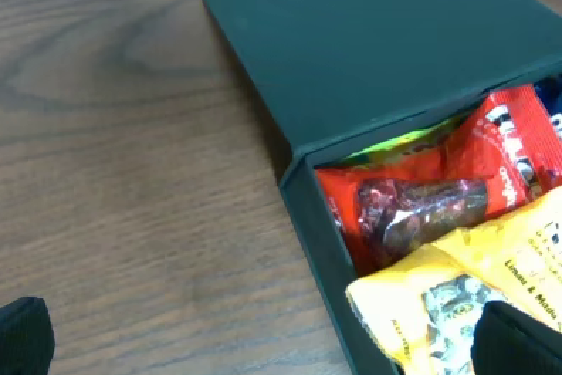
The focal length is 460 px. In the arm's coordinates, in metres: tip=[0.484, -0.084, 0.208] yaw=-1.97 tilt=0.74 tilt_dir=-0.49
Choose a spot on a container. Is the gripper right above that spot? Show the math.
Container: pixel (398, 33)
Going straight down, the gripper lands at: (226, 304)
Gap right in the image ≈ 0.103 m
Gap up in the image ≈ 0.169 m
Image right, in the arm's axes = (cos(yaw), sin(yaw)) = (cos(-1.97), sin(-1.97)) = (-0.389, -0.921)
Image up, in the arm's axes = (-sin(yaw), cos(yaw)) = (0.921, -0.389)
Move = gap right * image right + gap up * image up = 0.103 * (-0.389, -0.921) + 0.169 * (0.921, -0.389) = (0.116, -0.161) m
Target = tip + move = (0.484, -0.084) + (0.116, -0.161) = (0.600, -0.245) m
Length of the move = sqrt(0.116^2 + (-0.161)^2) = 0.198 m
Lined up (within 0.02 m)? 0.198 >= 0.02, so no
